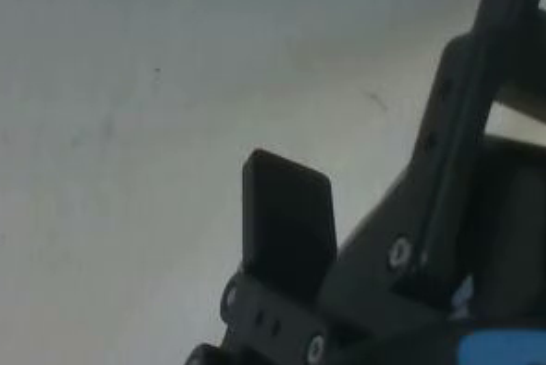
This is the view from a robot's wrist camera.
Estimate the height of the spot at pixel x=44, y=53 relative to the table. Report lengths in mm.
Its height is 0 millimetres.
